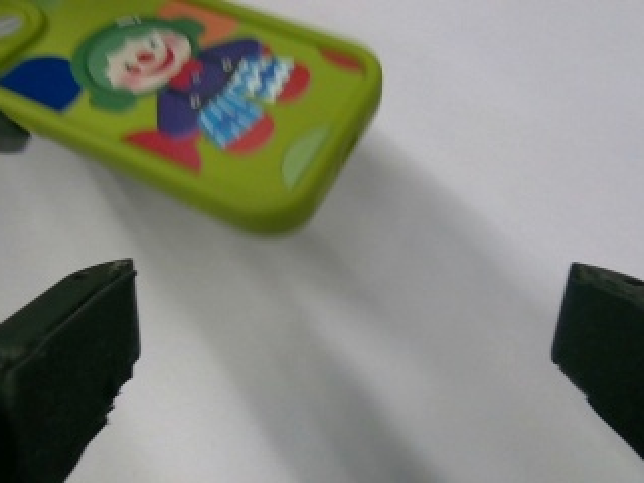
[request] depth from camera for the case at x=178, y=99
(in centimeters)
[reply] 13.1 cm
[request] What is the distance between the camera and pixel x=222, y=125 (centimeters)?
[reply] 12.6 cm
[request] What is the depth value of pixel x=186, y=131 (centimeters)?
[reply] 12.5 cm
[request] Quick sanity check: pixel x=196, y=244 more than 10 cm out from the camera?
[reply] Yes
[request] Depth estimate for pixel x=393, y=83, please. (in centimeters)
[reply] 25.2 cm
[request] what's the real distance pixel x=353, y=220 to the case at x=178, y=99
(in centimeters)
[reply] 10.3 cm
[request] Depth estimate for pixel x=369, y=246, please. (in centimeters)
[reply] 20.1 cm
